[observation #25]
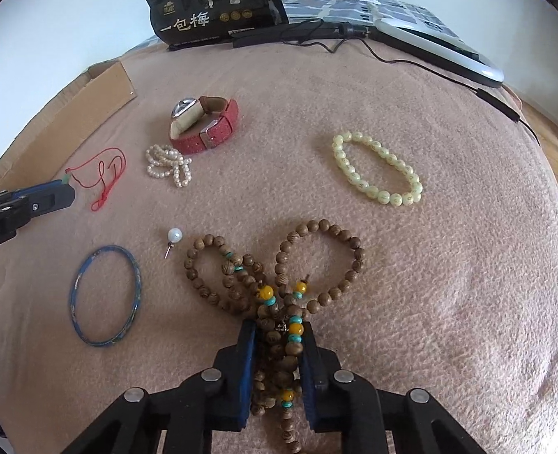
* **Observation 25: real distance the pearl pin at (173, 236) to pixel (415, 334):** 146 mm
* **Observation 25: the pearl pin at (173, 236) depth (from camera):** 143 mm
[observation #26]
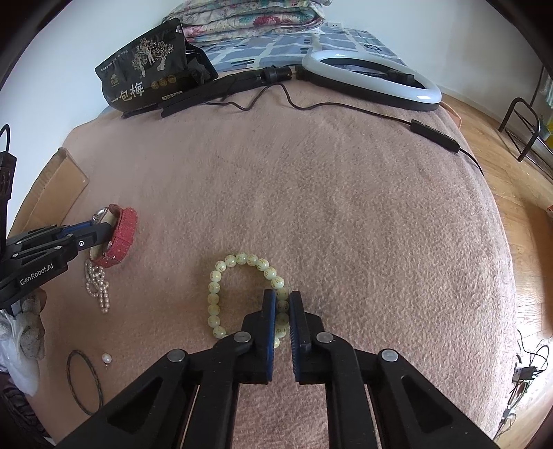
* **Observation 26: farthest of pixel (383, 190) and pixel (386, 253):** pixel (383, 190)
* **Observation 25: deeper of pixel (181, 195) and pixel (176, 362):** pixel (181, 195)
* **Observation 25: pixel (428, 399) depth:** 56 mm
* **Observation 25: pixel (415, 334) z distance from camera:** 106 mm
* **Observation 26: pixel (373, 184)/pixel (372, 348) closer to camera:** pixel (372, 348)
